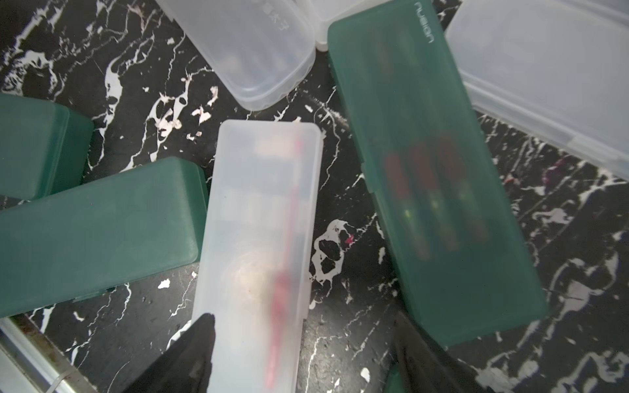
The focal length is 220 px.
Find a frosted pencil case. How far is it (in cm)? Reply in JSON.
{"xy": [258, 221], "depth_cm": 13.5}
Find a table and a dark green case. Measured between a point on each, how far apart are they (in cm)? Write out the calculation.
Table: at (84, 68), depth ≈ 18.7 cm
Dark green case: at (436, 170), depth ≈ 13.7 cm
Gap across the image ≈ 28.3 cm
Depth gap = 18.7 − 13.7 = 5.0 cm
Distance = √(gap across the image² + depth gap²) = √(28.3² + 5.0²) = 28.7 cm
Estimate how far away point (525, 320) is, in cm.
12.1
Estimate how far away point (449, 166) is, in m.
0.14
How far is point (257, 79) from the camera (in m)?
0.16
